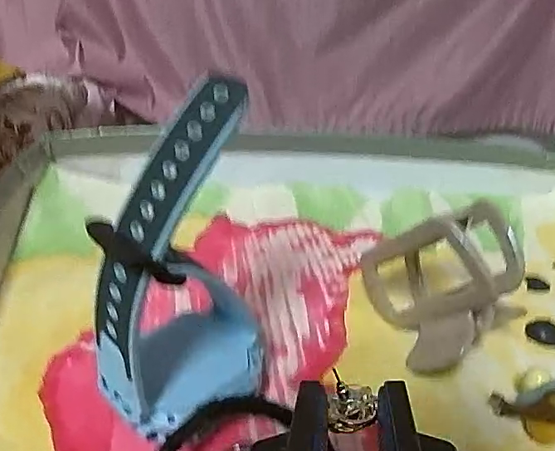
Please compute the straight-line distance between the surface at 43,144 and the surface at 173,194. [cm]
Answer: about 17.8 centimetres
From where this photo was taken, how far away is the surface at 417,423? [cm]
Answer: about 16.1 centimetres
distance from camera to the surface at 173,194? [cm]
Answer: about 12.3 centimetres
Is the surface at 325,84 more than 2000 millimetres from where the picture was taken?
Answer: nope
